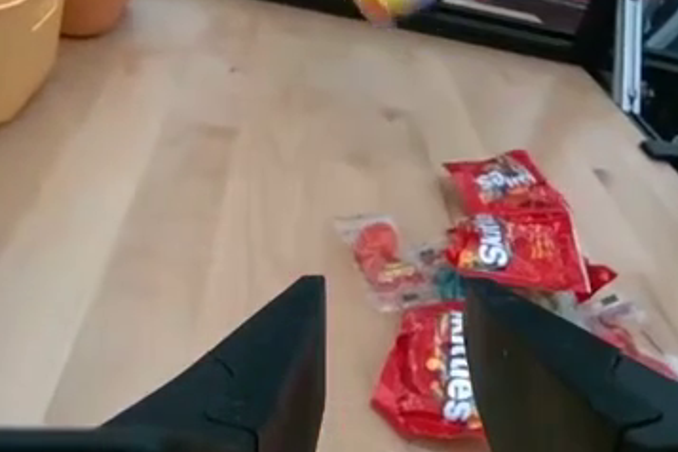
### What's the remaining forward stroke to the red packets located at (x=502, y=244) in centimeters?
19.7 centimetres

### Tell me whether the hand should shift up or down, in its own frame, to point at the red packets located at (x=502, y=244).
down

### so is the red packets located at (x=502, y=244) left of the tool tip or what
no

